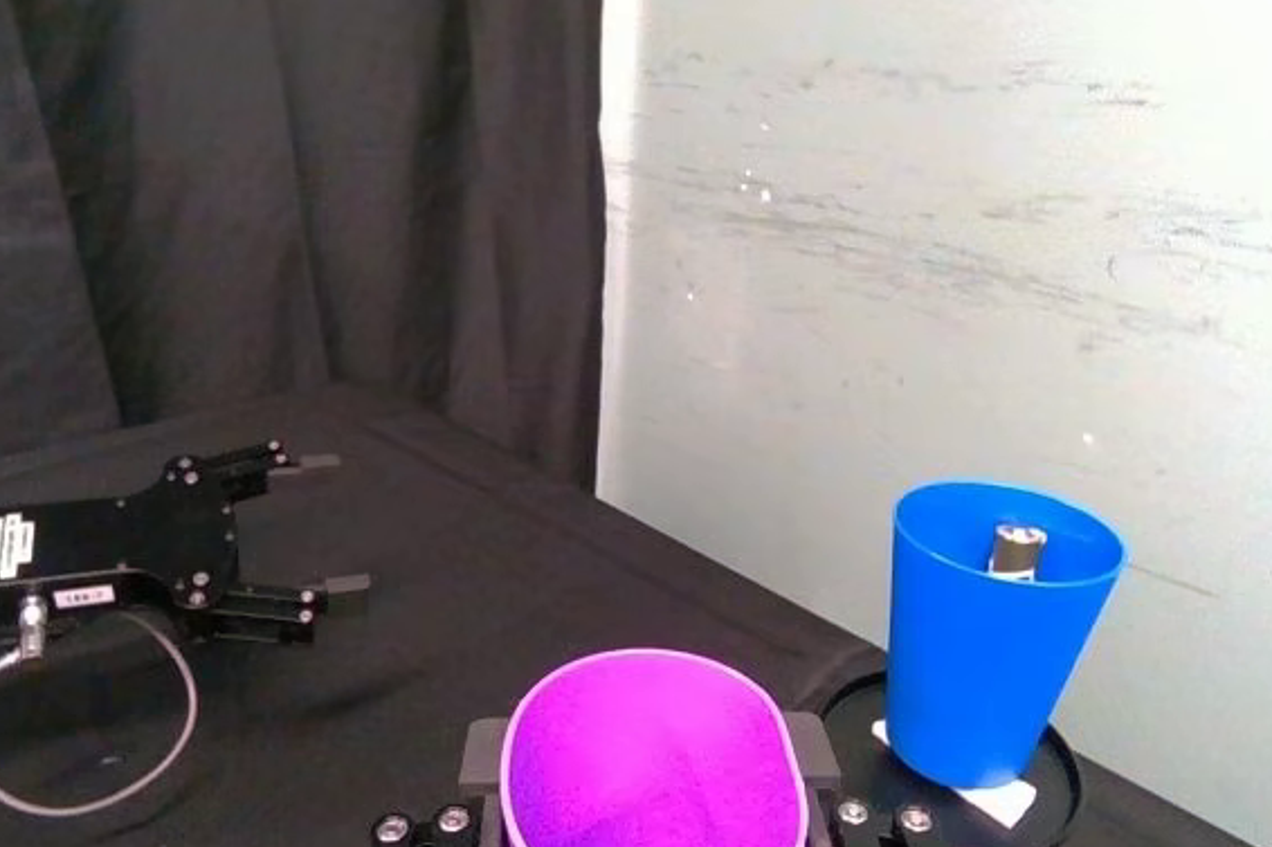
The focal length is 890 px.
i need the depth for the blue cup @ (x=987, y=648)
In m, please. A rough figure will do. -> Around 0.24 metres.
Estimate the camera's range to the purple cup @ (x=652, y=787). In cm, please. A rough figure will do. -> 17 centimetres, roughly.
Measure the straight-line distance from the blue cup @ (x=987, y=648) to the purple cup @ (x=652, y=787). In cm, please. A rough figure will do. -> That's roughly 12 centimetres.
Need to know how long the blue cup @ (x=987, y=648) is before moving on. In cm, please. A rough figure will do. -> Somewhere around 9 centimetres.
